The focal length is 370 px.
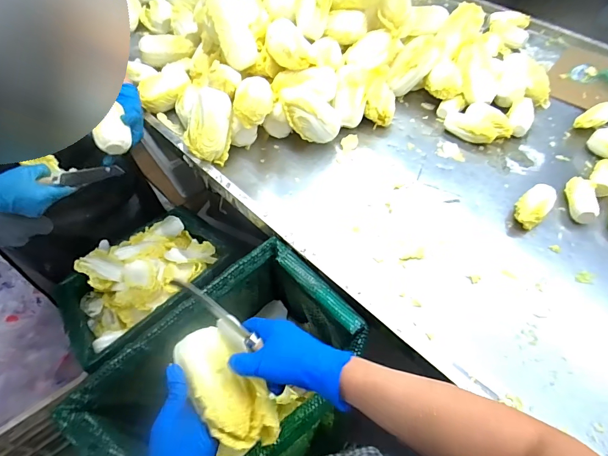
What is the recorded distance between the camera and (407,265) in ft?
2.108

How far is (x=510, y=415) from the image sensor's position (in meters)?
0.311

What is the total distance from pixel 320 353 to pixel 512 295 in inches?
15.91

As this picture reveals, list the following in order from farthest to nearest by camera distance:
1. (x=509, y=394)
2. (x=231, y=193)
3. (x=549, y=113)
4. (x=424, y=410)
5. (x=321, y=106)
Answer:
(x=549, y=113), (x=321, y=106), (x=231, y=193), (x=509, y=394), (x=424, y=410)

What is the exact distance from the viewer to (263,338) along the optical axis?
16.81 inches

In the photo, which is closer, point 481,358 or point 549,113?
point 481,358

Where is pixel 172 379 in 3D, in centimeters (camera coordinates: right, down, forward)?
(-15.1, 17.5, 42.9)

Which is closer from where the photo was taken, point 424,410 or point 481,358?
point 424,410

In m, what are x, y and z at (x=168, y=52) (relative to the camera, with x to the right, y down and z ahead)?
(-0.355, -0.461, 0.976)

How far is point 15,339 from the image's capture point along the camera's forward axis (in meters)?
0.974

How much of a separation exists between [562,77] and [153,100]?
103.6cm

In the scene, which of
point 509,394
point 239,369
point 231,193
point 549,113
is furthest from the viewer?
point 549,113

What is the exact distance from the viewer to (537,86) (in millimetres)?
868

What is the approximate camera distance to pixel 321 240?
651 millimetres

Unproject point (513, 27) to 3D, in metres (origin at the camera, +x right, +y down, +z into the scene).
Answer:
(0.644, -0.614, 1.110)

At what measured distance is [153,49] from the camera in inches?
37.83

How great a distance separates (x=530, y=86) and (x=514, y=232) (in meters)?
0.403

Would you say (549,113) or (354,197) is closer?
(354,197)

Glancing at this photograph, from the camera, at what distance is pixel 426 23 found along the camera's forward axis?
0.954m

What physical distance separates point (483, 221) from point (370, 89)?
37.6 cm

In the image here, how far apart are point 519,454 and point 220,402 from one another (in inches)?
11.90

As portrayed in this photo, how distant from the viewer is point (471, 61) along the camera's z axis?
845mm

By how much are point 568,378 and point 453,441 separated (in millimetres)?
322
